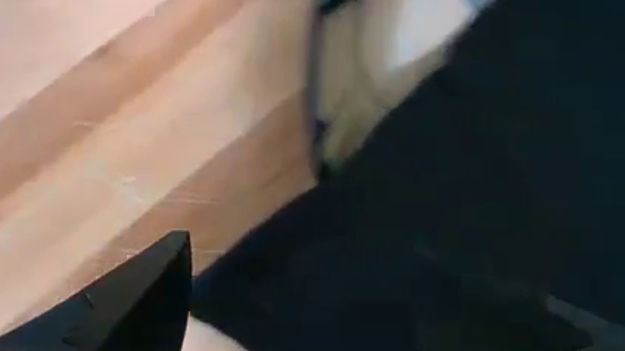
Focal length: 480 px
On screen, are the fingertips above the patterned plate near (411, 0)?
no

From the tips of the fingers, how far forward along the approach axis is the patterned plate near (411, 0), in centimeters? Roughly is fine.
7

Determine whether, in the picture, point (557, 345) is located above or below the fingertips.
below

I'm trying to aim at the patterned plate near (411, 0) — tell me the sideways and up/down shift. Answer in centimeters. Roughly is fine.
4 to the right, 5 up

